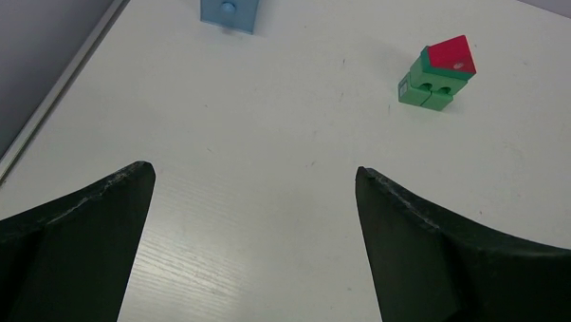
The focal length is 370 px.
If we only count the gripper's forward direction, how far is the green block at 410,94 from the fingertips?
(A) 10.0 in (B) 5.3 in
A
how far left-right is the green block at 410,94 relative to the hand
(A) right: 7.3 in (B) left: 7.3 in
A
